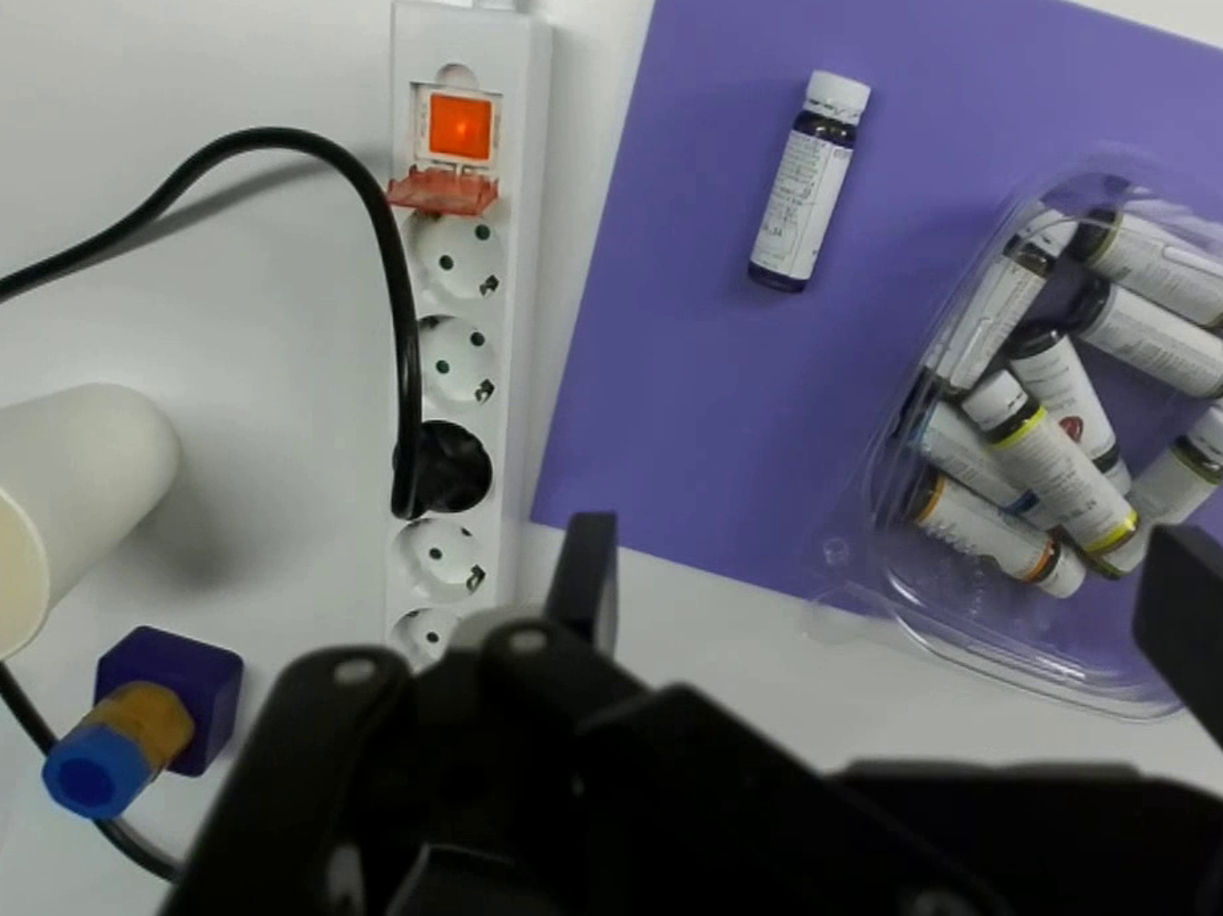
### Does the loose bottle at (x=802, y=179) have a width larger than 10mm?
Yes.

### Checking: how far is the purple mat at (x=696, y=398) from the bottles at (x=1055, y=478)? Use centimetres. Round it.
15cm or so.

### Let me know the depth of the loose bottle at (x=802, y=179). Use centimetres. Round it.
I'd estimate 35cm.

